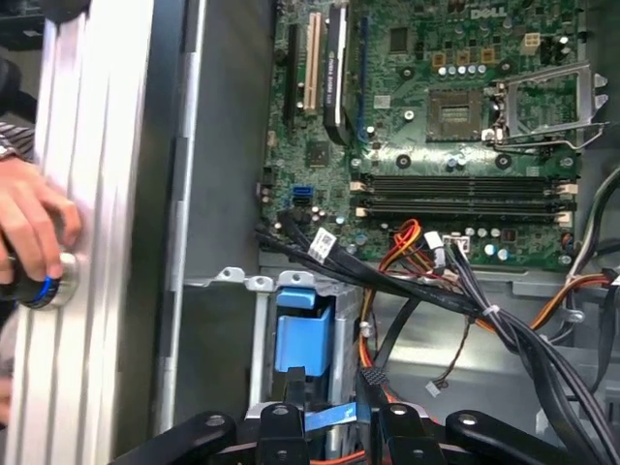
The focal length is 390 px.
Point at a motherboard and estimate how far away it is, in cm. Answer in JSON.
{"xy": [442, 113], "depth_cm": 30.6}
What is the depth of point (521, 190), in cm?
28.1
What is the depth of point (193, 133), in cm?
19.2
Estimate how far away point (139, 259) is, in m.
0.18
